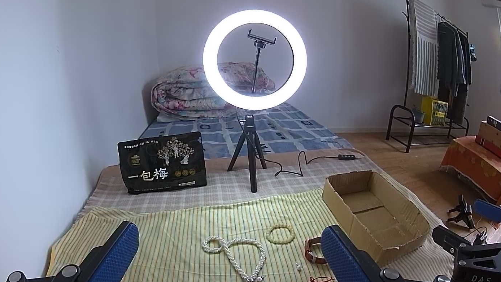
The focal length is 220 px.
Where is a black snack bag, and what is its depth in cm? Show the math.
Position in the image: (163, 163)
Endpoints: (158, 137), (165, 190)
Span in pixels = sqrt((165 - 158)^2 + (190 - 137)^2) = 53 px
Real span ≈ 14.7 cm
Depth = focal length * real span / span in pixels = 220 * 14.7 / 53 = 61.0 cm
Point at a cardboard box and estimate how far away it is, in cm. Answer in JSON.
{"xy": [384, 224], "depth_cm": 41.0}
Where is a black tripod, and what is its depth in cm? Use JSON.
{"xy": [249, 135], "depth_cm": 60.2}
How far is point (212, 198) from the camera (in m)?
0.568
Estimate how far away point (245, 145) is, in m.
0.931
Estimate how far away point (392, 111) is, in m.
1.673
